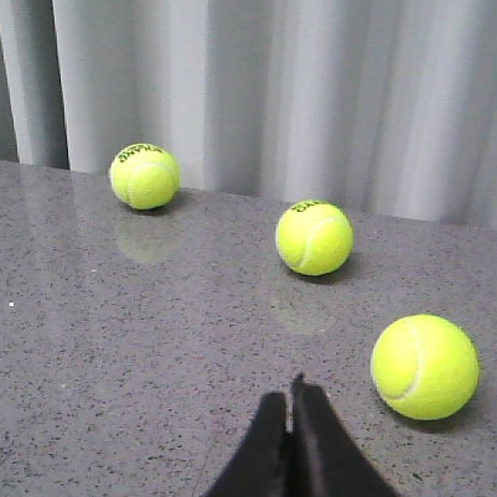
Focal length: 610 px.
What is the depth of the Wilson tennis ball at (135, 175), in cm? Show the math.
True size ≈ 6.8 cm
Edges: (109, 175), (179, 175)
Apparent size = 179 − 109 = 70 px
Depth = focal length × true size ÷ apparent size = 610 × 6.8 ÷ 70 = 59.3 cm
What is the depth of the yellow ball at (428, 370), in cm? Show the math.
True size ≈ 6.6 cm
Edges: (386, 328), (463, 405)
Apparent size = √((463 − 386)² + (405 − 328)²) = 109 px
Depth = focal length × true size ÷ apparent size = 610 × 6.6 ÷ 109 = 36.9 cm
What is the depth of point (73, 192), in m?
0.663
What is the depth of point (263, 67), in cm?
64.2
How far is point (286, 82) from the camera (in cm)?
63.8
